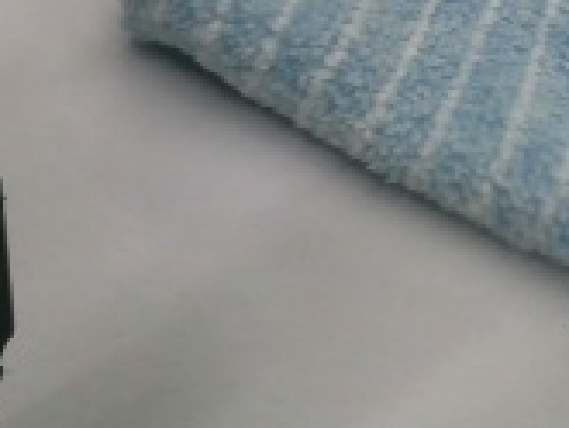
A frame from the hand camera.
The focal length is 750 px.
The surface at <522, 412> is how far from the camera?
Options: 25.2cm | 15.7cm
15.7cm
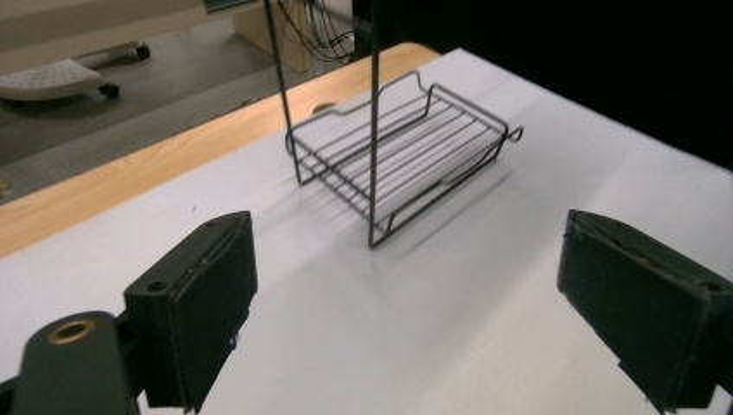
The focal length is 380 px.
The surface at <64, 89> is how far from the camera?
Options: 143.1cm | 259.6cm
143.1cm
